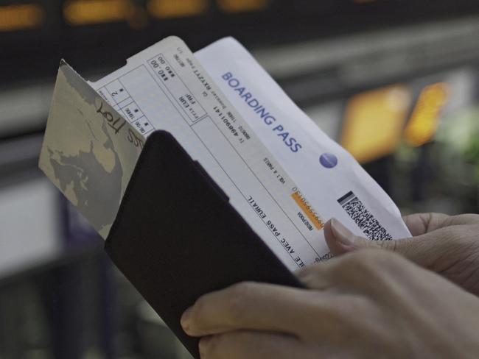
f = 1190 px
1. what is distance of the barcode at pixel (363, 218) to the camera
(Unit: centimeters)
66.0
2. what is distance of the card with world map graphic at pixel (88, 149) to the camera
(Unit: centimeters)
62.1
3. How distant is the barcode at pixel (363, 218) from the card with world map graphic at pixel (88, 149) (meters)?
0.157
